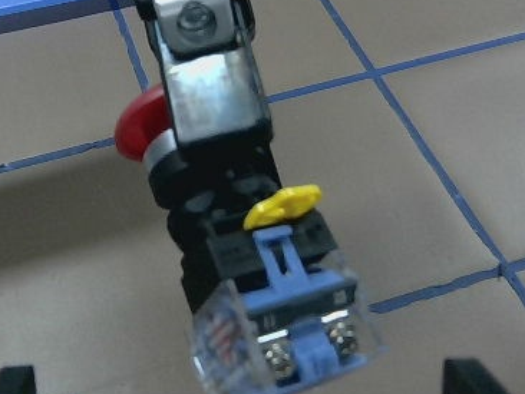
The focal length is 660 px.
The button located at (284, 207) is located 11.2 centimetres from the end effector's fingertips.
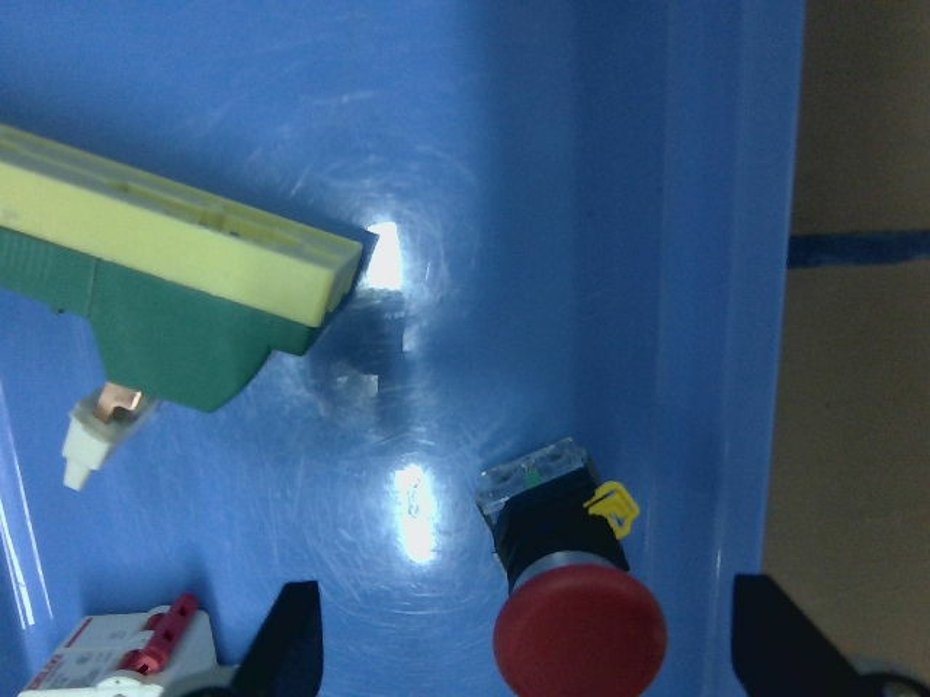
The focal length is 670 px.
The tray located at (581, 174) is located 10.7 centimetres from the end effector's fingertips.
